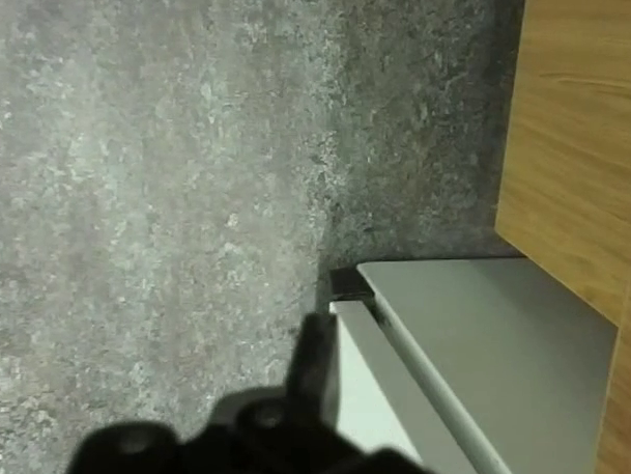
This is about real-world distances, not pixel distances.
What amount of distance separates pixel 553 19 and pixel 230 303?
504 millimetres

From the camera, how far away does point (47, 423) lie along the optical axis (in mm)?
975

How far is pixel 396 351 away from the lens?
778 millimetres

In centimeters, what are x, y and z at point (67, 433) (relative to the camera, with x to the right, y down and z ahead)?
(-30.6, 24.5, 98.4)

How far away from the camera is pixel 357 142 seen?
3.001 ft

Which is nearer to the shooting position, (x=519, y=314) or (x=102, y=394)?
(x=519, y=314)

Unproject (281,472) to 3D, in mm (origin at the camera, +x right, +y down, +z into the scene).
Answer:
(-4, 32, 104)

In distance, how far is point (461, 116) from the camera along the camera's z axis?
3.028ft

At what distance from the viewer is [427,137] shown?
3.032 ft

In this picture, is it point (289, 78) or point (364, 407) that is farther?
point (289, 78)

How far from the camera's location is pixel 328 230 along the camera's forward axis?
3.099 feet

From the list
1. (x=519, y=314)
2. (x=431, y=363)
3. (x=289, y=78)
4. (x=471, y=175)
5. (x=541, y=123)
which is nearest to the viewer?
(x=431, y=363)

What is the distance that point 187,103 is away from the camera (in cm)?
87.2

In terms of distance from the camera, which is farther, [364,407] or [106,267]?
[106,267]

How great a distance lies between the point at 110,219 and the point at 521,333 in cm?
48.1

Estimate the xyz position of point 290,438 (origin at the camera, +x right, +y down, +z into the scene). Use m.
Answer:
(-0.003, 0.029, 0.111)

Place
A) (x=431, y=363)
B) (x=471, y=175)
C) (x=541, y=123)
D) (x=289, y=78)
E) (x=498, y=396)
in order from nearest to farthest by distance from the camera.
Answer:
(x=498, y=396)
(x=431, y=363)
(x=541, y=123)
(x=289, y=78)
(x=471, y=175)

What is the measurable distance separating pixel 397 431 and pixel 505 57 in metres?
0.501

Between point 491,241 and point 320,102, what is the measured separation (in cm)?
29.3

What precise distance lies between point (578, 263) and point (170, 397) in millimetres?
553

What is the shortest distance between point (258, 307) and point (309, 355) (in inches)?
32.81

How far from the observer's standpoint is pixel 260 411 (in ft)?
0.383

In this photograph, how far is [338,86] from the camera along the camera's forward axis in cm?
88.9
